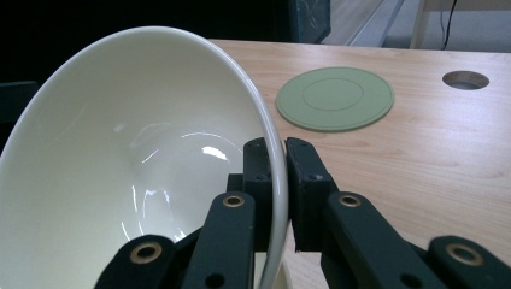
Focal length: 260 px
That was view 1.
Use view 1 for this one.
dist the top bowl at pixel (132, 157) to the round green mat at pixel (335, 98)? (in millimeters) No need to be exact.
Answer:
The top bowl at pixel (132, 157) and the round green mat at pixel (335, 98) sit about 280 mm from each other.
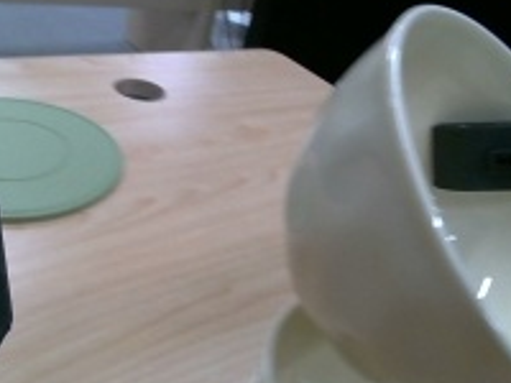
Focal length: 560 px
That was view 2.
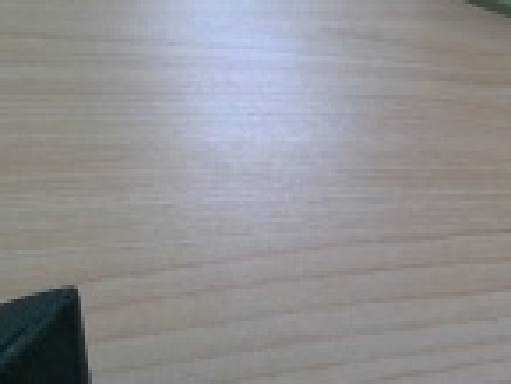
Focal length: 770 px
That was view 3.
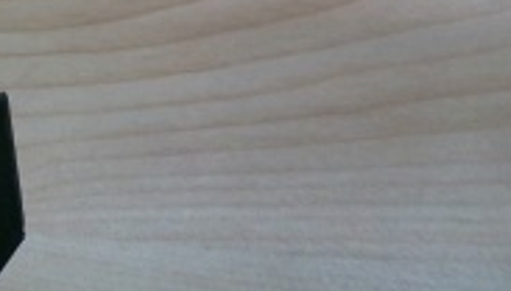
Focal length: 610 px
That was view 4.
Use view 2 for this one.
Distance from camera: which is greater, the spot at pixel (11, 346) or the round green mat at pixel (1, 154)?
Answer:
Of the spot at pixel (11, 346) and the round green mat at pixel (1, 154), the camera is farther from the round green mat at pixel (1, 154).
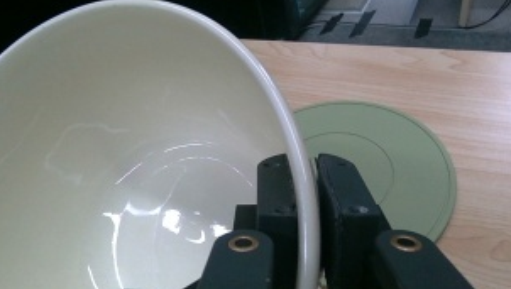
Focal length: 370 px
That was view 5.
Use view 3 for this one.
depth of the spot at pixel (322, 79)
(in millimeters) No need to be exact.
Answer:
The z-distance from the camera to the spot at pixel (322, 79) is 229 mm.
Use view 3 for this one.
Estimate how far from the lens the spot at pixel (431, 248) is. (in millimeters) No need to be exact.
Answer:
The spot at pixel (431, 248) sits 177 mm from the camera.
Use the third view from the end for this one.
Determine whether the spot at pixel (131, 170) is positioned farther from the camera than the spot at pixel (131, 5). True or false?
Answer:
false
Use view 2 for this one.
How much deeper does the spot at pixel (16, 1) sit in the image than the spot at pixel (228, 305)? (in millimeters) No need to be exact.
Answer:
The front-to-back separation from the spot at pixel (228, 305) back to the spot at pixel (16, 1) is 1246 mm.
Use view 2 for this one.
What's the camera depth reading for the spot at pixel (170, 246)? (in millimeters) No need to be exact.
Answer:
The distance from the camera to the spot at pixel (170, 246) is 350 mm.
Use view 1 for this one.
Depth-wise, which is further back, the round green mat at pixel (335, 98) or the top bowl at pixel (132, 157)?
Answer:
Looking at the round green mat at pixel (335, 98) and the top bowl at pixel (132, 157), the one further back is the round green mat.
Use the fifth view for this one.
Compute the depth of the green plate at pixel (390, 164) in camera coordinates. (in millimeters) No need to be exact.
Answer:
Relative to the camera, the green plate at pixel (390, 164) sits at a depth of 249 mm.
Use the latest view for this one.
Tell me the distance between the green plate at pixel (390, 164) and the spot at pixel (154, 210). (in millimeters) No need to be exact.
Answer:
The Euclidean distance from the green plate at pixel (390, 164) to the spot at pixel (154, 210) measures 158 mm.
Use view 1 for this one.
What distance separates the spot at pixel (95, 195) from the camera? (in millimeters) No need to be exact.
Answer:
The estimated depth of the spot at pixel (95, 195) from the camera is 170 mm.
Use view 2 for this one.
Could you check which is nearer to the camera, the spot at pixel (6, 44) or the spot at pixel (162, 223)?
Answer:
Between the spot at pixel (6, 44) and the spot at pixel (162, 223), the one closer to the camera is the spot at pixel (162, 223).
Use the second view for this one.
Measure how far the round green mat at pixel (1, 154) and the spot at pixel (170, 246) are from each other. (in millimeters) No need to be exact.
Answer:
Measured point to point, the round green mat at pixel (1, 154) and the spot at pixel (170, 246) are 138 mm apart.
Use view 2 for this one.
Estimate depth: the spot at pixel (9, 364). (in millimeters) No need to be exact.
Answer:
The range from the camera to the spot at pixel (9, 364) is 250 mm.
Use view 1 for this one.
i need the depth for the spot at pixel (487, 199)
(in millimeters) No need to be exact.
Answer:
Along the camera's viewing axis, the spot at pixel (487, 199) is 223 mm out.
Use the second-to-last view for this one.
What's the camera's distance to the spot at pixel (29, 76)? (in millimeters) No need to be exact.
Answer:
The estimated depth of the spot at pixel (29, 76) from the camera is 162 mm.
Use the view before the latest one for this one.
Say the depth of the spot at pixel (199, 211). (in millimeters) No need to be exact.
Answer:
The spot at pixel (199, 211) is at a depth of 132 mm.
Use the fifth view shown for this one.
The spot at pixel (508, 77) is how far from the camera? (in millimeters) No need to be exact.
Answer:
Seen from the camera, the spot at pixel (508, 77) lies at a depth of 281 mm.
